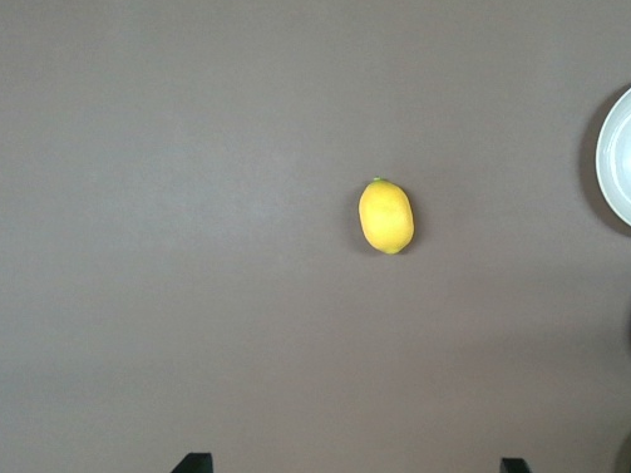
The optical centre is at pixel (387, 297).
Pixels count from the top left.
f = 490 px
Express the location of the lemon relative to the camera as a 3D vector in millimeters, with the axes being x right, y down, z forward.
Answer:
(-2, -100, 557)
